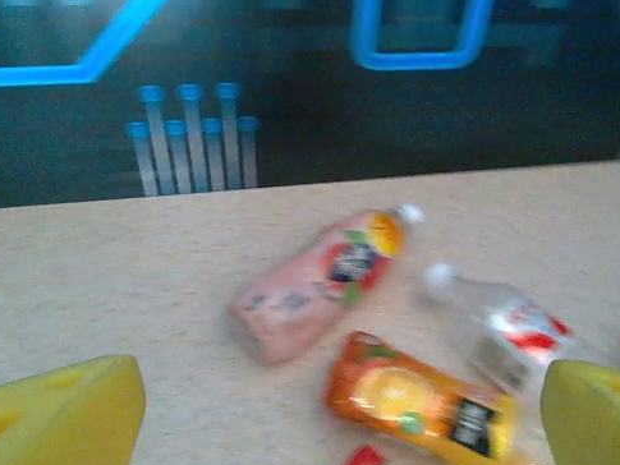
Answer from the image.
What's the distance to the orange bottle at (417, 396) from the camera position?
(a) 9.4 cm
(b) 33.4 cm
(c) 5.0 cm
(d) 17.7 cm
b
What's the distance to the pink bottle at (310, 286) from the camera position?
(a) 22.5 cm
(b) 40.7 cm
b
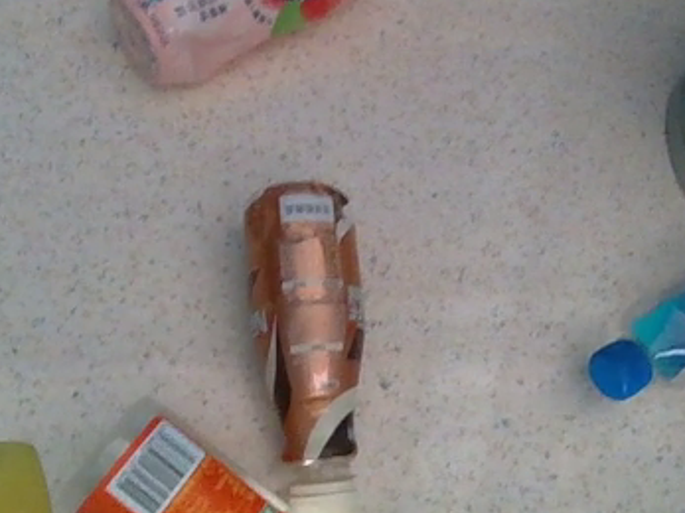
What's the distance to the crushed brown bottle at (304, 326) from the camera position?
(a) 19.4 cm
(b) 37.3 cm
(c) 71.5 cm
b
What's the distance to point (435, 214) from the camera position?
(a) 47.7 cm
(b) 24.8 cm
a
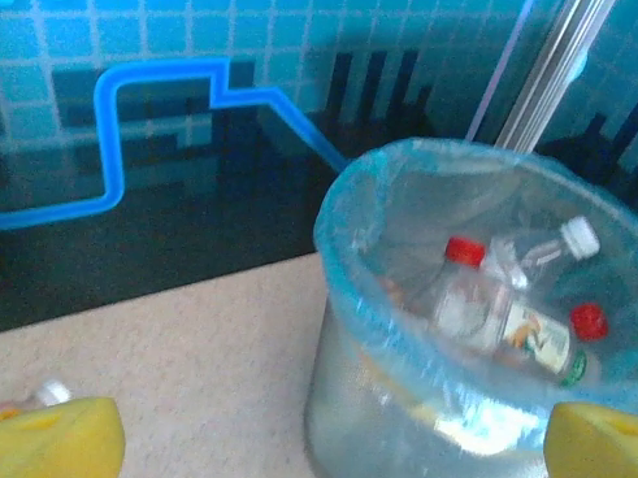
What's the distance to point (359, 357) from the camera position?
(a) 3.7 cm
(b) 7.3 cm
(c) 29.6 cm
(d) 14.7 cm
c
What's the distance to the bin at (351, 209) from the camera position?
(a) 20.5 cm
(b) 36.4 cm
b
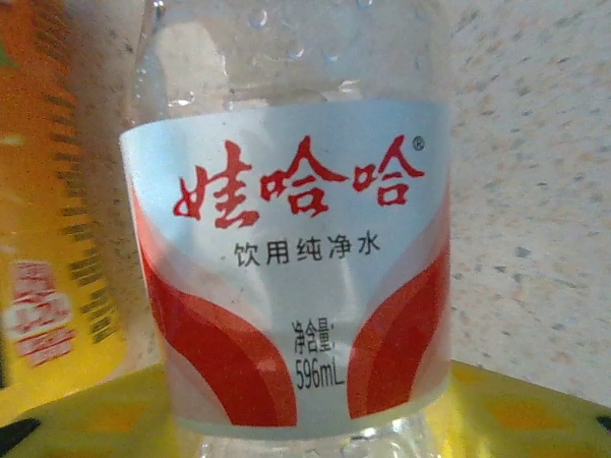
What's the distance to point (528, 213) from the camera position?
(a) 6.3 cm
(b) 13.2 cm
b
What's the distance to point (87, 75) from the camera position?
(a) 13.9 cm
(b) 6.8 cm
a
